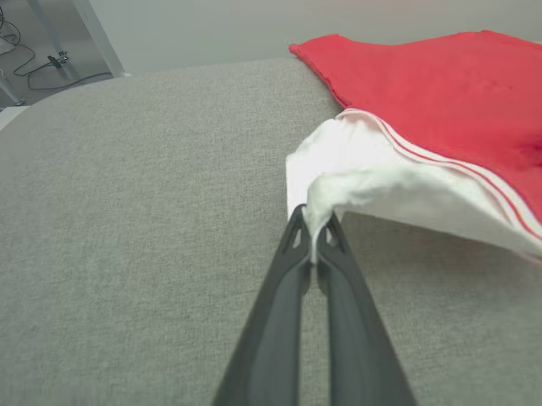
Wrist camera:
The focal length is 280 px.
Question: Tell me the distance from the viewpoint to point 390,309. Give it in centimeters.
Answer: approx. 14.4 cm

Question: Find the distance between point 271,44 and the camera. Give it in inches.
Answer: approx. 21.1 in

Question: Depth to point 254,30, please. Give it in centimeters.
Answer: approx. 51.7 cm

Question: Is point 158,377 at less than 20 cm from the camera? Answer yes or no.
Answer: yes

